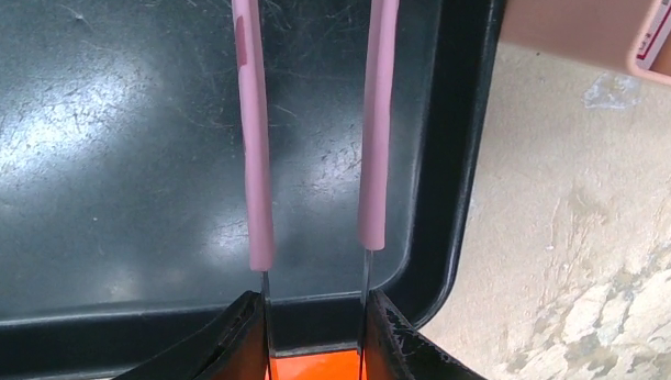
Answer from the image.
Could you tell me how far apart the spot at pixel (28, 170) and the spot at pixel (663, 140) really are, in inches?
About 11.6in apart.
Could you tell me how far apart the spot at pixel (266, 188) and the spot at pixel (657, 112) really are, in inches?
About 8.3in apart.
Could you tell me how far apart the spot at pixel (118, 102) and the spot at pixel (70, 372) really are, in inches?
About 4.6in apart.
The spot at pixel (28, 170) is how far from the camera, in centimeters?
18.4cm from the camera.
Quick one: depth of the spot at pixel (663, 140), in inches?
About 9.4in from the camera.
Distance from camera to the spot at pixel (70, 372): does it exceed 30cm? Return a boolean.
false
